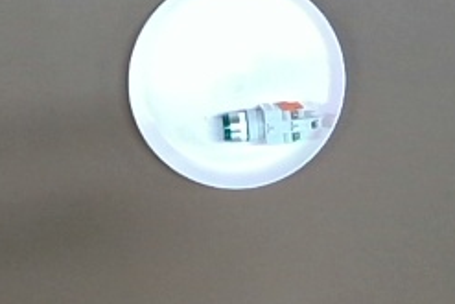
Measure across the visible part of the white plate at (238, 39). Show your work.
Real span ≈ 18.6 cm
Opposite edges: (129, 81), (345, 81)
Span in the image = 345 - 129 = 216 px
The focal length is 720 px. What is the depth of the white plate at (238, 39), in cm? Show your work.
Distance from the camera = focal length * real span / span in the image = 720 * 18.6 / 216 = 62.0 cm
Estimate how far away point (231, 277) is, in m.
0.642
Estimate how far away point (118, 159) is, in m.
0.631
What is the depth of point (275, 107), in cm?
61.2
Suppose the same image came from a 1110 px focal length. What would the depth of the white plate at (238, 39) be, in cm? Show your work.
Distance from the camera = focal length * real span / span in the image = 1110 * 18.6 / 216 = 95.6 cm
